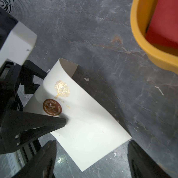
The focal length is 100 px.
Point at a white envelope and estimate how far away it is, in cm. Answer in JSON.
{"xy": [90, 130], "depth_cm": 15.5}
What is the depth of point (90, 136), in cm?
15.8
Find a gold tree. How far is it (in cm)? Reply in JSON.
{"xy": [62, 88], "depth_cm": 14.6}
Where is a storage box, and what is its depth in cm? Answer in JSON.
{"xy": [175, 64], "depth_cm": 7.6}
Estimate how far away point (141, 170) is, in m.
0.072
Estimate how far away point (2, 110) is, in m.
0.122
